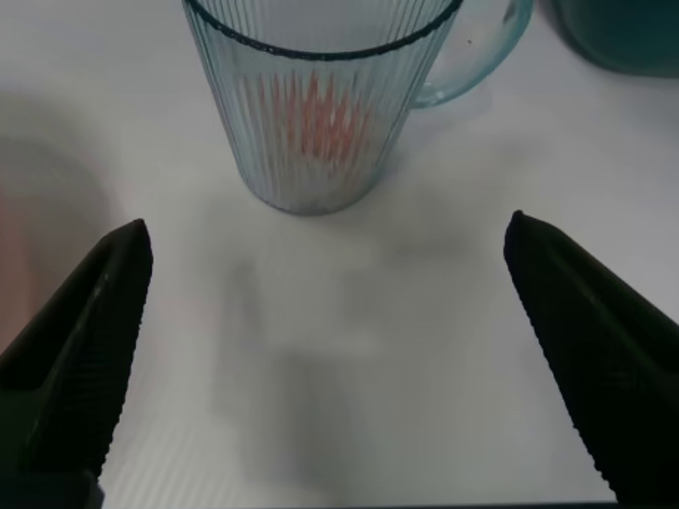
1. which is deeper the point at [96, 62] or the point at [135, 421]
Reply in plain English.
That's the point at [96, 62].
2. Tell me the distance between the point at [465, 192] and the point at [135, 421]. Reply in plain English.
Straight line: 17 centimeters.
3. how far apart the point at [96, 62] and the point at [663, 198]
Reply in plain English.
About 29 centimeters.
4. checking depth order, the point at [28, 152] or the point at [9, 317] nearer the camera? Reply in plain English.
The point at [9, 317] is closer.
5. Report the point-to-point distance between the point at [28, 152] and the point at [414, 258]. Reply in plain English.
Close to 19 centimeters.
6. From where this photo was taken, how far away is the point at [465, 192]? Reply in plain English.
The camera is 23 centimeters from the point at [465, 192].
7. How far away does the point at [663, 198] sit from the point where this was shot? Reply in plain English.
Depth: 24 centimeters.
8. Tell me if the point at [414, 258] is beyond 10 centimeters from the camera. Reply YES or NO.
YES
